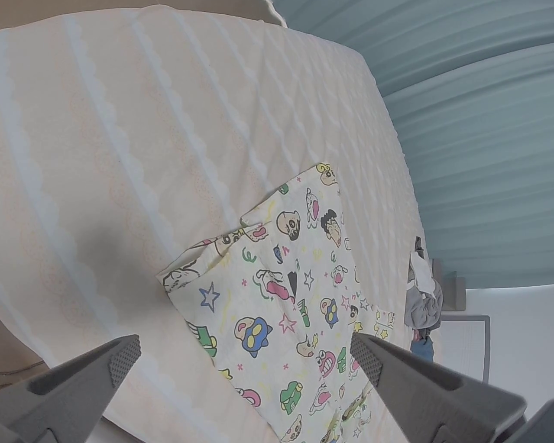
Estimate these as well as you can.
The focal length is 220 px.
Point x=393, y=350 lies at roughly 7 cm from the camera.
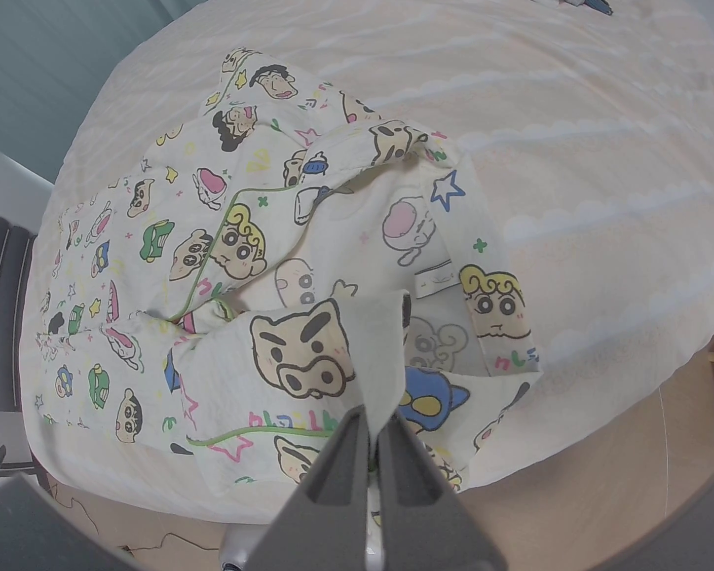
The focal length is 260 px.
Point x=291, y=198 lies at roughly 16 cm from the camera.
